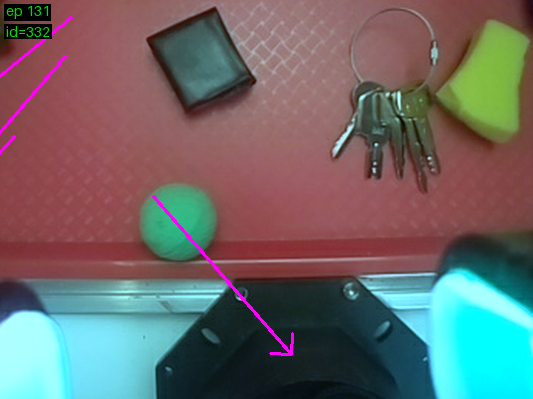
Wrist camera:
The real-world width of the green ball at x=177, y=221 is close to four centimetres.
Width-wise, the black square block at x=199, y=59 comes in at four centimetres.
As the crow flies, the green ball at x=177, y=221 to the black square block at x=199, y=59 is nine centimetres.
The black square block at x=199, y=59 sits twenty-eight centimetres from the camera.
